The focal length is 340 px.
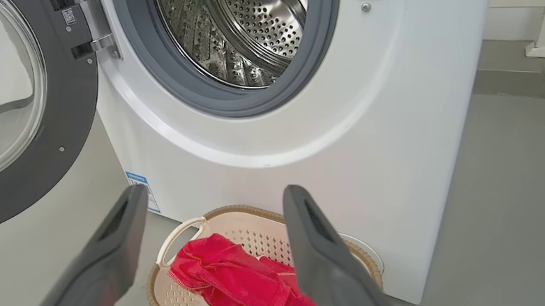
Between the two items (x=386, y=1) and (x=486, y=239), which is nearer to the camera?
(x=386, y=1)

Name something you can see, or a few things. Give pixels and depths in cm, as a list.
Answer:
- clothes (240,286): 40.4 cm
- door (65,119): 47.3 cm

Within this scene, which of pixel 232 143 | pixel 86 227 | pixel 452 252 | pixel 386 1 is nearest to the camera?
pixel 386 1

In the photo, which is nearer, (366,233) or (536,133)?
(366,233)

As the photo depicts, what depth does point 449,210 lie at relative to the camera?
697mm

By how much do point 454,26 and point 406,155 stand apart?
0.460ft

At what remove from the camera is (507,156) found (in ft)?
2.67

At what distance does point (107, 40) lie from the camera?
0.49 meters

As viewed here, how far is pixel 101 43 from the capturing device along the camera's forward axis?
19.21 inches

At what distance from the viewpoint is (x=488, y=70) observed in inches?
39.45

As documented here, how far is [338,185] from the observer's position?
1.529 ft

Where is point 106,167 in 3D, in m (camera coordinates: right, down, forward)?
(-0.481, 0.045, 0.921)

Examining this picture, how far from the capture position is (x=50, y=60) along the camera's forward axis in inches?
16.84

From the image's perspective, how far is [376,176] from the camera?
1.430ft

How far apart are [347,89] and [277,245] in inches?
10.91

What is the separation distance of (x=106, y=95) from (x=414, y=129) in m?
0.49

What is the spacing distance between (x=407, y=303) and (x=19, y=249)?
2.539 ft

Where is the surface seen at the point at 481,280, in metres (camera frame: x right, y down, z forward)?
(0.303, 0.189, 0.581)
